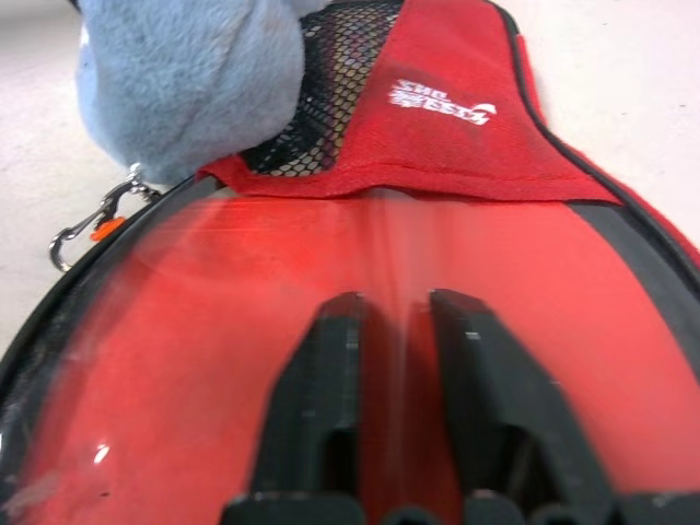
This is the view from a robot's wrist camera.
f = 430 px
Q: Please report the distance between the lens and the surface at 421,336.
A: About 10.1 centimetres from the camera.
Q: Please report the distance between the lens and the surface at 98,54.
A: About 10.0 centimetres from the camera.
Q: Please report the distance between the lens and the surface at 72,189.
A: About 14.0 centimetres from the camera.
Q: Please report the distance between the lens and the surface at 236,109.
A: About 11.5 centimetres from the camera.
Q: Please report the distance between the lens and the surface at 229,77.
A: About 10.7 centimetres from the camera.
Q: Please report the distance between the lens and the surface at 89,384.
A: About 9.3 centimetres from the camera.
